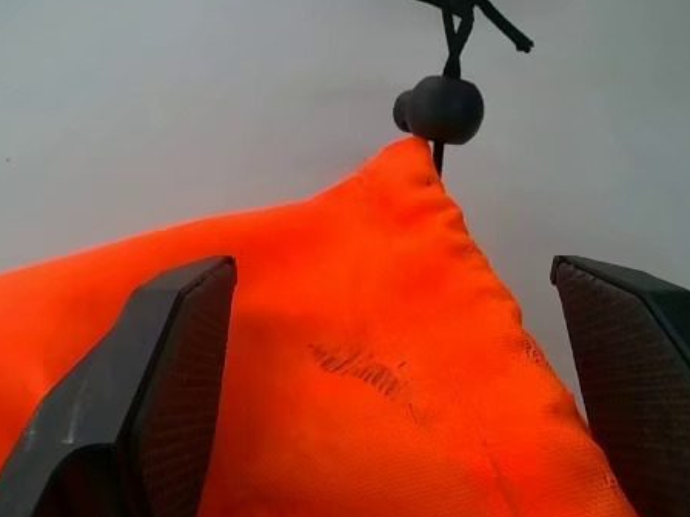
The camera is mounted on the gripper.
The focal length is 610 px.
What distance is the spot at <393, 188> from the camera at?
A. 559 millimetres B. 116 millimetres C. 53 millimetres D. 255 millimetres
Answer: B
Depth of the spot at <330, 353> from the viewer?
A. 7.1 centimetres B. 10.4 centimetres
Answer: B
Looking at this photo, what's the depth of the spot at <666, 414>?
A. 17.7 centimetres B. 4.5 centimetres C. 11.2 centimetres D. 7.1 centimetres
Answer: D
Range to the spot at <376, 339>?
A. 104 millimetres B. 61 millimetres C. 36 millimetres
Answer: A
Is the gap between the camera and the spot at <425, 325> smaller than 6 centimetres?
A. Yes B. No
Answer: B
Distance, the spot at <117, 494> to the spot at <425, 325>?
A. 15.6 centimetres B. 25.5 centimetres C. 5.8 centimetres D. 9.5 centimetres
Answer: C
